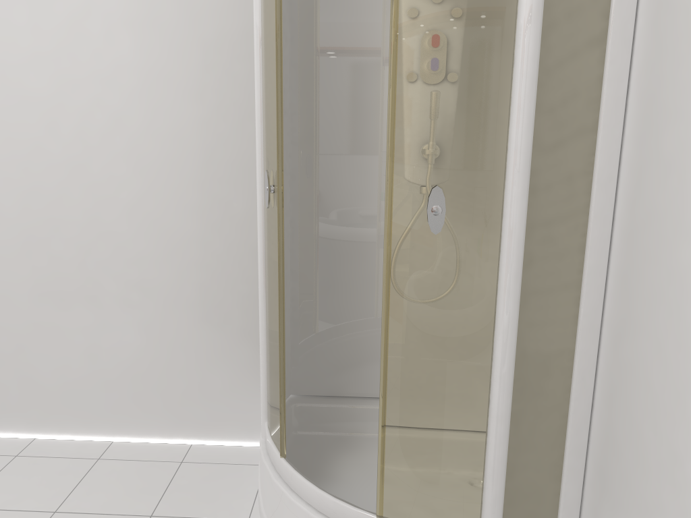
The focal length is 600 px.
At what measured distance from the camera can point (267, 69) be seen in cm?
168

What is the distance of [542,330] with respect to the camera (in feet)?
4.57

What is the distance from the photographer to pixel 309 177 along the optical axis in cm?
221

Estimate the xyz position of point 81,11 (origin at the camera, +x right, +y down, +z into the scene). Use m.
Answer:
(-0.94, -0.89, 2.14)

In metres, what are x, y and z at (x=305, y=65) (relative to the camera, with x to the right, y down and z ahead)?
(-0.14, -0.69, 2.12)

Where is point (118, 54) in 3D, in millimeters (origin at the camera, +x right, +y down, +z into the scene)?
(-823, -742, 2169)

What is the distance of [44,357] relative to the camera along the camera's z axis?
2442mm

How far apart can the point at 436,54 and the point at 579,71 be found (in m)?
0.31

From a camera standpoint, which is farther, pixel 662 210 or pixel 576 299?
pixel 576 299

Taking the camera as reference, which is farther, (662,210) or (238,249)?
(238,249)

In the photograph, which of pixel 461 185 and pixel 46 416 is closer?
pixel 461 185

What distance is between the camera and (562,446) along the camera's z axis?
1.47 metres

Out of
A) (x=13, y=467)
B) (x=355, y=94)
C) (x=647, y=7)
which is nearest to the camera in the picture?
(x=647, y=7)

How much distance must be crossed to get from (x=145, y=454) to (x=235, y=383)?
46cm

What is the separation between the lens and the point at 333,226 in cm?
225

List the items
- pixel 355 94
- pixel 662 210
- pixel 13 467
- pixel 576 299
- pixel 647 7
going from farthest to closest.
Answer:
1. pixel 13 467
2. pixel 355 94
3. pixel 576 299
4. pixel 647 7
5. pixel 662 210

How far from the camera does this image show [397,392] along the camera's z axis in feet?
4.81

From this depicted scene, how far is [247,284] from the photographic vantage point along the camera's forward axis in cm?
234

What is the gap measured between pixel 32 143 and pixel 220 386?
1.18 m

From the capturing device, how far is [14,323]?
2.41 meters

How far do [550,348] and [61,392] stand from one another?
78.8 inches

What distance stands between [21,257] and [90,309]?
0.33 m

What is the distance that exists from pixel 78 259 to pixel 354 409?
1229mm
